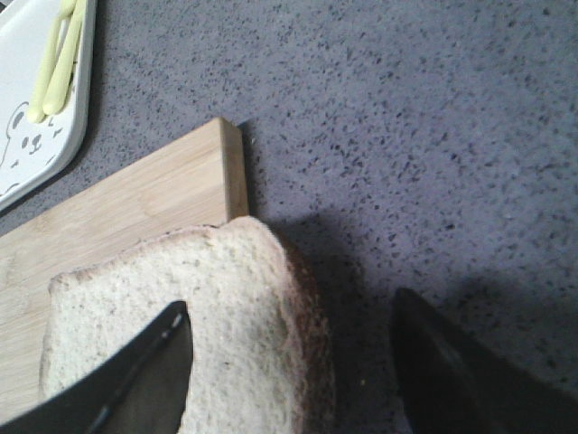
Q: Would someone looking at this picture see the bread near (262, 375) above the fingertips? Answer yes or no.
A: no
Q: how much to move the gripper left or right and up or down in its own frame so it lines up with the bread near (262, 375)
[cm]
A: left: 1.1, down: 2.7
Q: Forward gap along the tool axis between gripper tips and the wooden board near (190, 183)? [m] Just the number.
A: 0.107
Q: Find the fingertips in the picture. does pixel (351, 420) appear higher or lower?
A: lower
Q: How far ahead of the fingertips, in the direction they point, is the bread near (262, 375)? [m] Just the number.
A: 0.014
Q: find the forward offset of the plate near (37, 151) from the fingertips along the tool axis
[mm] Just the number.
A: 239
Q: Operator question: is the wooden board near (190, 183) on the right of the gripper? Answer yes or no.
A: no
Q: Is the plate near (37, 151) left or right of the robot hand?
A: left
